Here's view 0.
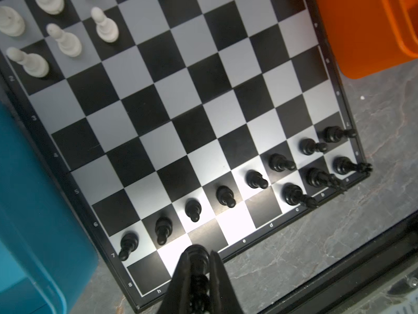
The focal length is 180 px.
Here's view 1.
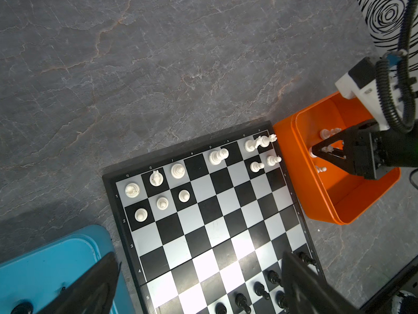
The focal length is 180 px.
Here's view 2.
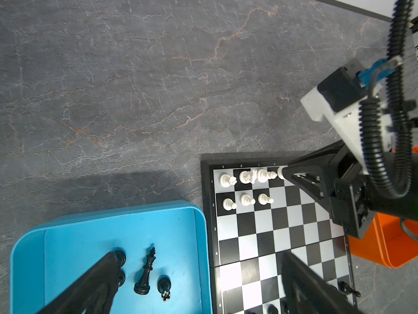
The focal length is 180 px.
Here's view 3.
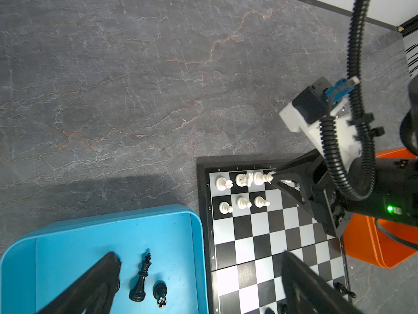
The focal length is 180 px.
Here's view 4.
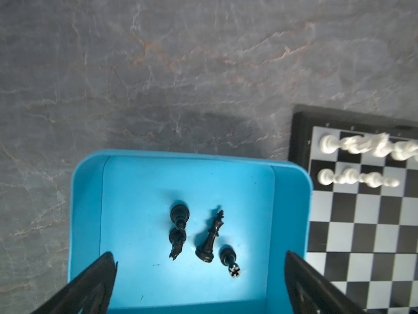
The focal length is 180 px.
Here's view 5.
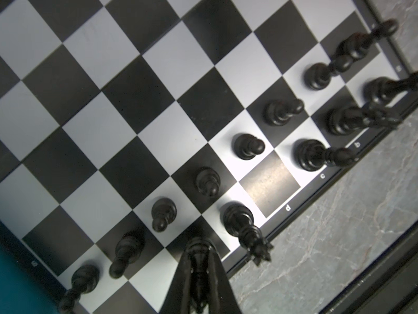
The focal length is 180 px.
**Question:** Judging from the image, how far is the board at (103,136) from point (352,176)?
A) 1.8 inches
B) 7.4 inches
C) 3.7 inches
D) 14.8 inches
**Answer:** B) 7.4 inches

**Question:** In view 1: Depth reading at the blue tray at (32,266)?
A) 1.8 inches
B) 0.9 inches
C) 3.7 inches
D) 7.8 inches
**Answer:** D) 7.8 inches

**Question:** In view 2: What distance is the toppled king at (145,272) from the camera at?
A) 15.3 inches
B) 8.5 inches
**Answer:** B) 8.5 inches

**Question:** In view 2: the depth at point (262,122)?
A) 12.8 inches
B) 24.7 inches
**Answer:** A) 12.8 inches

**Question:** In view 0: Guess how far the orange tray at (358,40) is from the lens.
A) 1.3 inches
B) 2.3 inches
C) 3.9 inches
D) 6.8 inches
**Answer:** D) 6.8 inches

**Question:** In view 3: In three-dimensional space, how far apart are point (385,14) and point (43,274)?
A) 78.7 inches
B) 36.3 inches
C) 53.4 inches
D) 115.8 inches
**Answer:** B) 36.3 inches

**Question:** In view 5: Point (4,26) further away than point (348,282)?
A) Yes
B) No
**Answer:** B) No

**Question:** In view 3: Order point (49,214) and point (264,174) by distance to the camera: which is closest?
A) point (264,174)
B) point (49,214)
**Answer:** B) point (49,214)

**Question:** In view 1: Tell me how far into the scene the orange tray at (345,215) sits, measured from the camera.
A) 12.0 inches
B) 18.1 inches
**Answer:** A) 12.0 inches

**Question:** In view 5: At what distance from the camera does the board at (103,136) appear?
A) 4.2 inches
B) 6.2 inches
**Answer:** A) 4.2 inches

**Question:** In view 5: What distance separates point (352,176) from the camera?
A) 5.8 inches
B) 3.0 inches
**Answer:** A) 5.8 inches

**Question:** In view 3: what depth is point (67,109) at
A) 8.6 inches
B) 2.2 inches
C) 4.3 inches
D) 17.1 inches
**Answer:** A) 8.6 inches

